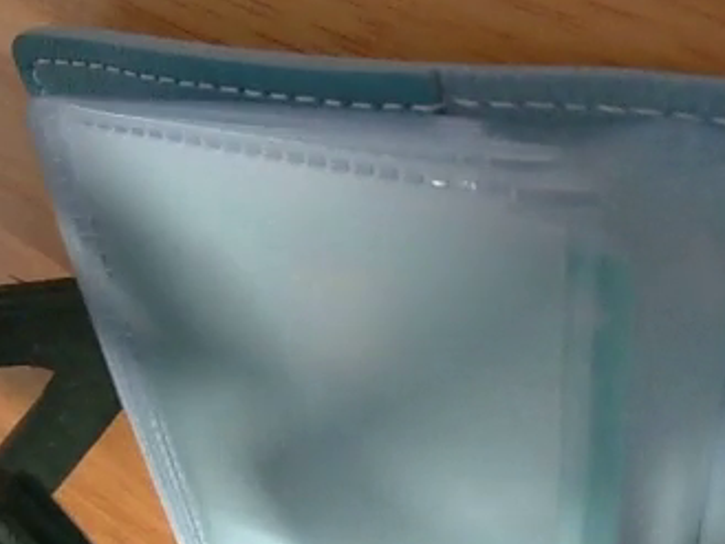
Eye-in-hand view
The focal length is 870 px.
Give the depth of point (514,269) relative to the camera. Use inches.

About 2.9 inches.

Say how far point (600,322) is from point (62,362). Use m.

About 0.088 metres.

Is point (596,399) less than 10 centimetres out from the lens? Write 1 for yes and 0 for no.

1

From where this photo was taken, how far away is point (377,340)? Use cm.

About 8.8 centimetres.

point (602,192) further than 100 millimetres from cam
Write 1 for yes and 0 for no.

0

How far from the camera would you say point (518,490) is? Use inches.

About 3.4 inches.

